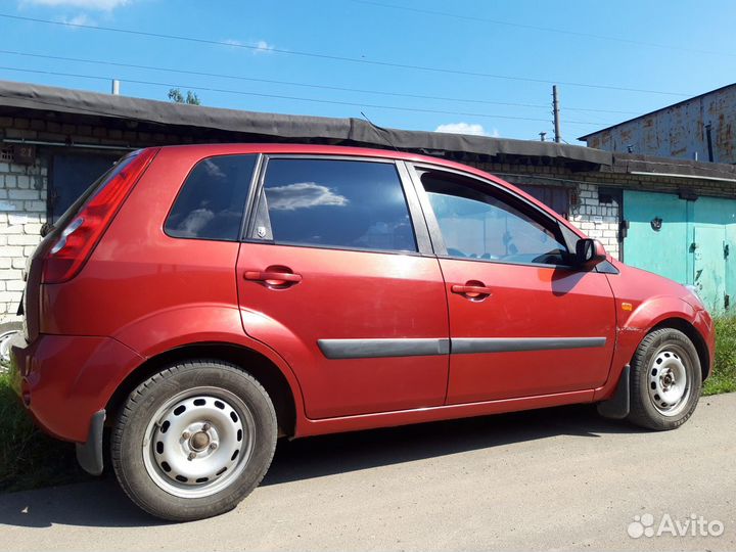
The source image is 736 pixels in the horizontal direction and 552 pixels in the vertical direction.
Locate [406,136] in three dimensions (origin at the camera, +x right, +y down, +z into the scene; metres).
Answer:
(0.49, -1.79, 7.52)

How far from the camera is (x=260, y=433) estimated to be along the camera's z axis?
284 centimetres

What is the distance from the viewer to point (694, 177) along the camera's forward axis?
10336 mm

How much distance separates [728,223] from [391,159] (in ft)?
35.7

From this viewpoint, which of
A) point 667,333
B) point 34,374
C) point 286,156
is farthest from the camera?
point 667,333

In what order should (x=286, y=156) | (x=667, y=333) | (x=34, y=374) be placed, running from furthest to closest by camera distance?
(x=667, y=333) → (x=286, y=156) → (x=34, y=374)

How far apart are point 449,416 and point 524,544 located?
91 cm

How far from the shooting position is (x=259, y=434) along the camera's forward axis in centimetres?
284

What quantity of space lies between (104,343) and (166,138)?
4.93 m

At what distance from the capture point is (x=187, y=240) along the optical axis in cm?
278

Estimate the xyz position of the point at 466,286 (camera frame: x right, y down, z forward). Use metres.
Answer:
(0.56, 0.06, 3.33)

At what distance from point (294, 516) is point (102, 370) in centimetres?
114

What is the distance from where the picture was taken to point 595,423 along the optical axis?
14.4ft

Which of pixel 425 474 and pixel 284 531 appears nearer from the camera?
pixel 284 531

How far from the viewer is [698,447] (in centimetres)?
383

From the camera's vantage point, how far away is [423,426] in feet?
14.3

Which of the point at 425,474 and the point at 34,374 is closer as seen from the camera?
the point at 34,374

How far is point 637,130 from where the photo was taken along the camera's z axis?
22500mm

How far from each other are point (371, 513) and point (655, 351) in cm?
236

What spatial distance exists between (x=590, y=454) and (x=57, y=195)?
5.84 m

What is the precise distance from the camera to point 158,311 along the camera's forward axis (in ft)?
8.68

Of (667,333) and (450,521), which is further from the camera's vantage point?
(667,333)

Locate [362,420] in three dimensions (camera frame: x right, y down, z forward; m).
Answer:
(-0.03, 0.77, 3.12)
